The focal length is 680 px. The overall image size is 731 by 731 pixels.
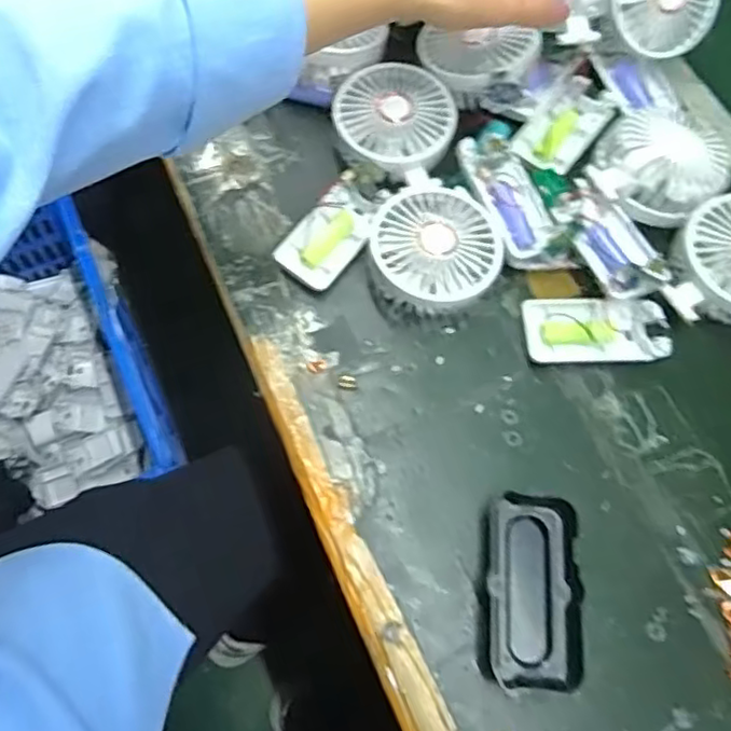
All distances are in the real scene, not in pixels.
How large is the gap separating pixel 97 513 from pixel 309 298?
0.897ft

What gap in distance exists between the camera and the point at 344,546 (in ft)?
1.413

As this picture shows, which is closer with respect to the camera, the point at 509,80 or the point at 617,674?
the point at 617,674

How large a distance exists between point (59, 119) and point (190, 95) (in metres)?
0.071

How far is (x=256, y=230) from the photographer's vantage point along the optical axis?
496 mm

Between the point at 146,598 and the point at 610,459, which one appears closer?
the point at 610,459

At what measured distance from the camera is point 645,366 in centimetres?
48.3

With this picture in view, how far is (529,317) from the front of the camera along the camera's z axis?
1.570ft

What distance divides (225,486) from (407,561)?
24.2cm

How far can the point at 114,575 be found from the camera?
509mm

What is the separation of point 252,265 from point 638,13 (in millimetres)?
339

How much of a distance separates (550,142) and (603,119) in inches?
1.80

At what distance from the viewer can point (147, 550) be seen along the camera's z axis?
0.586m

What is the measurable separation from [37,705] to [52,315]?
624 mm

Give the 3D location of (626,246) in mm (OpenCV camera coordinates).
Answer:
(177, -82, 482)

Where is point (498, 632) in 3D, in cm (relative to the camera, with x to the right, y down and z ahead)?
(7.5, 15.3, 41.4)

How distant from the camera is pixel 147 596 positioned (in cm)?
52.2

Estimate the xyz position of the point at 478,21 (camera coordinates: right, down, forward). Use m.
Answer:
(0.067, -0.207, 0.406)

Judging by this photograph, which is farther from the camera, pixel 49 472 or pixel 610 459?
pixel 49 472

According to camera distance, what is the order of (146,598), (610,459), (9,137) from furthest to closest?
(146,598)
(610,459)
(9,137)

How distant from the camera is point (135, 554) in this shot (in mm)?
580

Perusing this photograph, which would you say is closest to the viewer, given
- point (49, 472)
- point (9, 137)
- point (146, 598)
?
point (9, 137)

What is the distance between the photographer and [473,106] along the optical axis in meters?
0.525
